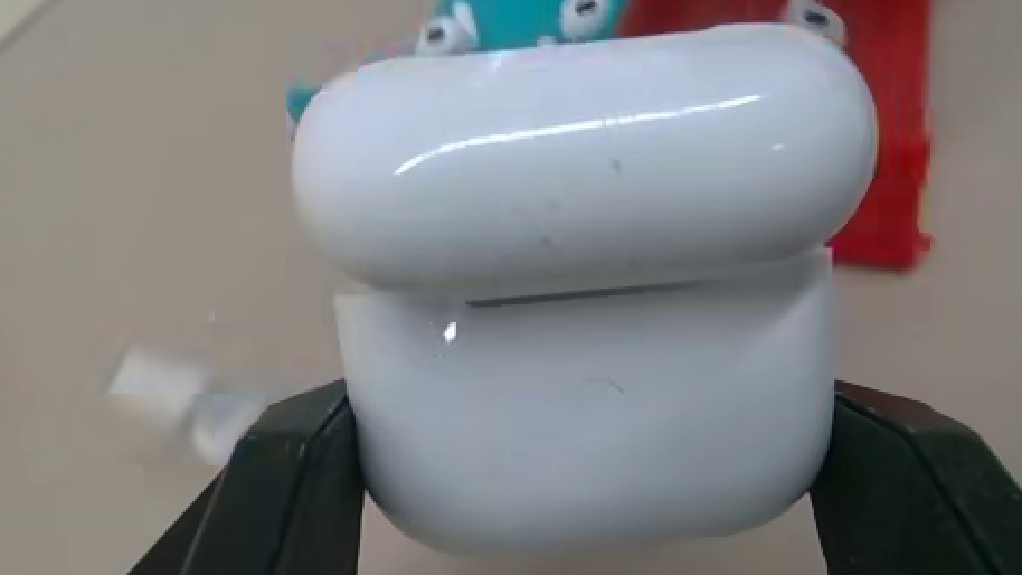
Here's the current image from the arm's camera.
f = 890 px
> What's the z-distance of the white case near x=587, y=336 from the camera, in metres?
approx. 0.080 metres
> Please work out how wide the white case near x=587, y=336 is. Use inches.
approx. 1.8 inches
